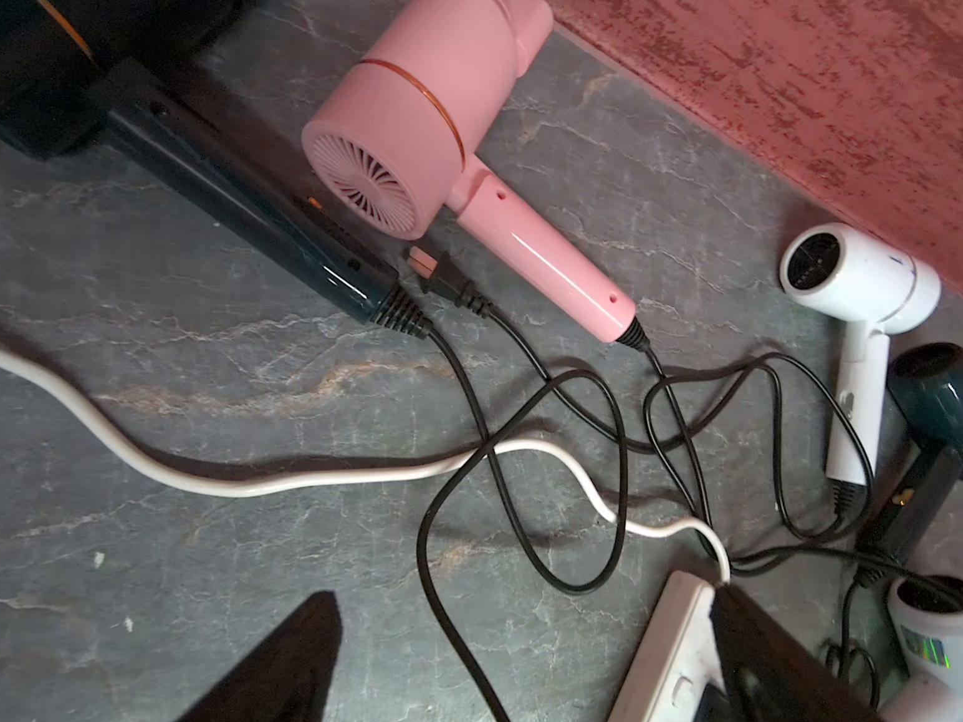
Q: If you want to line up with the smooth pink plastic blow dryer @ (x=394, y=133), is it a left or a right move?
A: From the hand's current position, the smooth pink plastic blow dryer @ (x=394, y=133) is to the left.
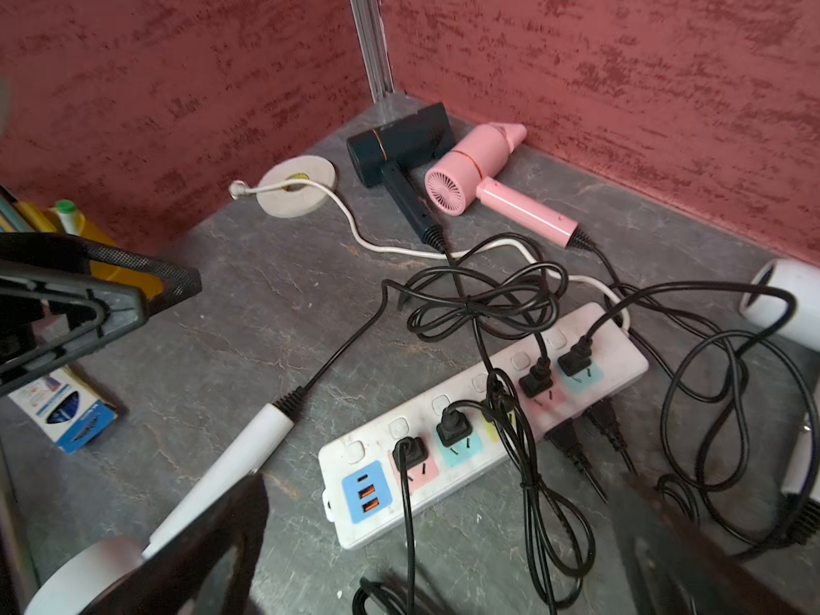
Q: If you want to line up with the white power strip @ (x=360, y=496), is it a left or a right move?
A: From the hand's current position, the white power strip @ (x=360, y=496) is to the left.
